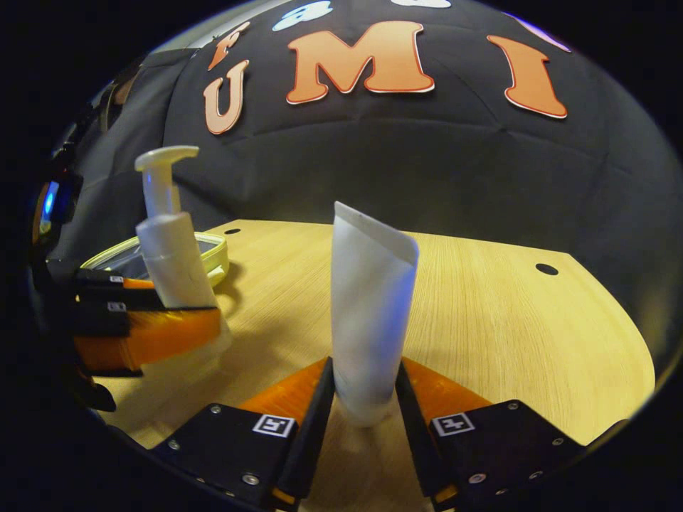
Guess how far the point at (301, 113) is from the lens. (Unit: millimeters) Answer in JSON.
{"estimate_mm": 435}
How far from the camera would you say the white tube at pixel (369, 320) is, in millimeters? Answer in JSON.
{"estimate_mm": 88}
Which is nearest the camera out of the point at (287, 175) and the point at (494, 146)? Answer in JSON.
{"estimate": "point at (494, 146)"}
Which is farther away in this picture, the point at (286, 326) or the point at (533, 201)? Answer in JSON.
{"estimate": "point at (533, 201)"}
